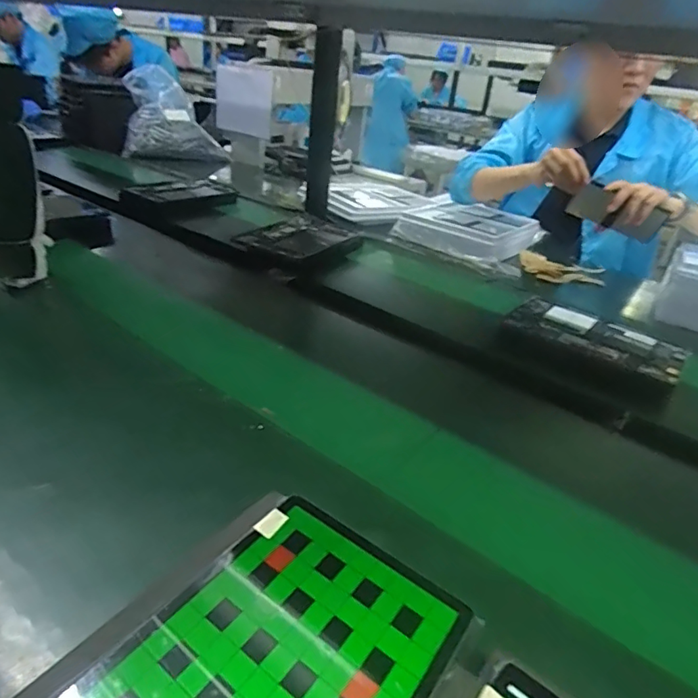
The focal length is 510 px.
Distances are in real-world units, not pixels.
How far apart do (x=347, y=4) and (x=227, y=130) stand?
1002mm

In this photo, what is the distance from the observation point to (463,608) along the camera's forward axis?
353mm

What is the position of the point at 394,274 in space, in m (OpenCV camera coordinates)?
(0.099, -0.162, 1.109)

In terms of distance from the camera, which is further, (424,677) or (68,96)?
(68,96)

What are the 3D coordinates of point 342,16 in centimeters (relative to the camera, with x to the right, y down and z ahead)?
(-1.4, -69.2, 106.5)

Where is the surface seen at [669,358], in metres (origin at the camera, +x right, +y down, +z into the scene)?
(0.470, 0.014, 0.750)

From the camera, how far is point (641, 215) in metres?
0.93

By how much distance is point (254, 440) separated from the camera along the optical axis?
20.89 inches

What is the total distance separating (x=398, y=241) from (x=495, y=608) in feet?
2.97

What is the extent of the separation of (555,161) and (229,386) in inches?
28.71

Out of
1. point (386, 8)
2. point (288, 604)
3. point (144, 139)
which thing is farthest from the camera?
point (144, 139)

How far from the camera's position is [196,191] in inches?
50.05

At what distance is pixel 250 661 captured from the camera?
31.3cm

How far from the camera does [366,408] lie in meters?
0.61

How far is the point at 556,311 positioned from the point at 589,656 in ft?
1.94

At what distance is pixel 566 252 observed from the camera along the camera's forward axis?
4.192ft

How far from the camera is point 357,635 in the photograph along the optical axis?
13.05 inches

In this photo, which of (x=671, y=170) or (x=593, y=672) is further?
(x=671, y=170)

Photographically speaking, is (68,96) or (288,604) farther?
(68,96)

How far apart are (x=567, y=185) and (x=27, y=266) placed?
0.93 metres

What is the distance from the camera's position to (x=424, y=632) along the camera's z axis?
1.100 ft

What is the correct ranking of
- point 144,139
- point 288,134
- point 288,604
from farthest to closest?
point 288,134 > point 144,139 > point 288,604

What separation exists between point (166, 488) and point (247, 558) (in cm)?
14.3
